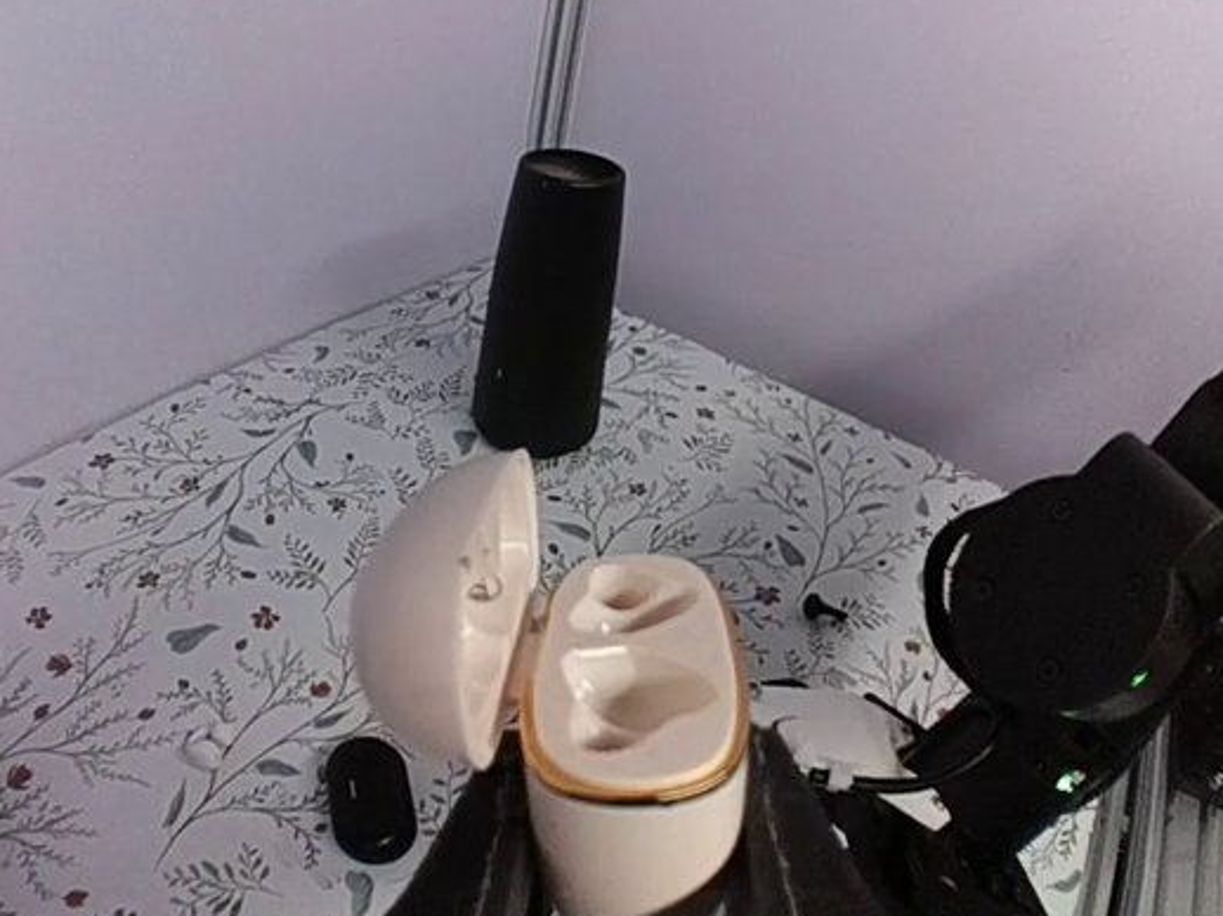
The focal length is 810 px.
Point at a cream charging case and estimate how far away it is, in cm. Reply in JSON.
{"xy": [626, 685], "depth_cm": 7.8}
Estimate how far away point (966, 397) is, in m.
0.707
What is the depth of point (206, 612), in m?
0.404
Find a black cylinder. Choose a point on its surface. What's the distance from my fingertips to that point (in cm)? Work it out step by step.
Where the fingertips would meet: at (635, 762), depth ≈ 9.4 cm
Black cylinder: at (537, 400), depth ≈ 56.4 cm
Ahead = object depth - fingertip depth = 56.4 - 9.4 = 47.0 cm
Right of the fingertips ≈ -6.7 cm
Down from the fingertips ≈ -2.0 cm
Total distance = √(ahead² + right² + down²) = √(47.0² + (-6.7)² + (-2.0)²) = 47.5 cm
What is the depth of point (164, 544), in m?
0.438
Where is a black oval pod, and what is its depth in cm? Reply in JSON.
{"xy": [374, 827], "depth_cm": 30.5}
